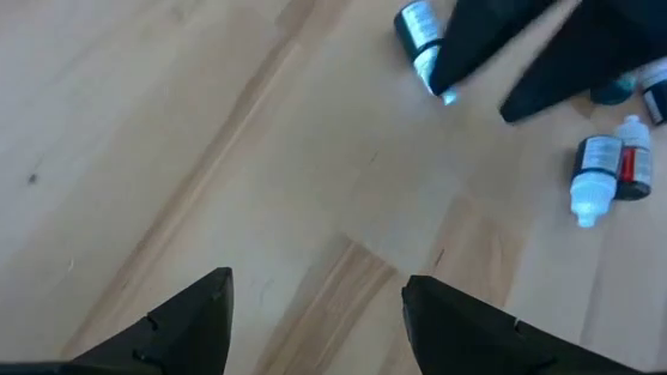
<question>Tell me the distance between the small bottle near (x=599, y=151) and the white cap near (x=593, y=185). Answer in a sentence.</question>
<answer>My estimate is 0.7 inches.</answer>
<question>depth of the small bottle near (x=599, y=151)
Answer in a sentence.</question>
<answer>It's about 7.5 inches away.</answer>
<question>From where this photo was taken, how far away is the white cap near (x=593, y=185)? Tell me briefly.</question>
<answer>7.3 inches from the camera.</answer>
